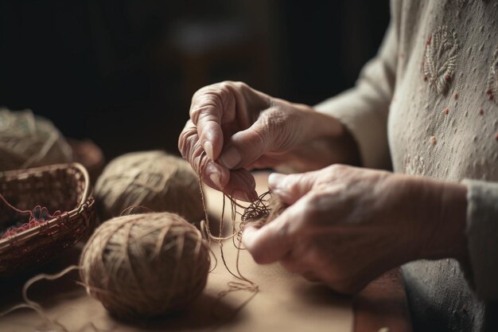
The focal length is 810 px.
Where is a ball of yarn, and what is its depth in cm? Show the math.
Position in the image: (145, 263)
Edge pixels: (79, 271), (208, 257)
Size in the image = sqrt((208 - 79)**2 + (271 - 257)**2) = 130 px
True size ~ 10.5 cm
Depth = focal length * true size / size in the image = 810 * 10.5 / 130 = 65.4 cm
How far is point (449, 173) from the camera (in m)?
0.696
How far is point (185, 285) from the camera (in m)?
0.649
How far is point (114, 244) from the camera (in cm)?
65.7
